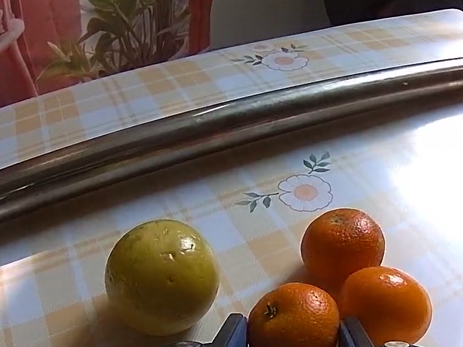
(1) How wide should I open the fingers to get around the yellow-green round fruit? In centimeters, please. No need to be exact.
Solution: Approx. 5 centimetres.
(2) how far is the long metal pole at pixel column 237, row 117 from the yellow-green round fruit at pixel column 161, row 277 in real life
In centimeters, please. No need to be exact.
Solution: Approx. 13 centimetres.
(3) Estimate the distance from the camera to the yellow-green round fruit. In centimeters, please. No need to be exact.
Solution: Approx. 16 centimetres.
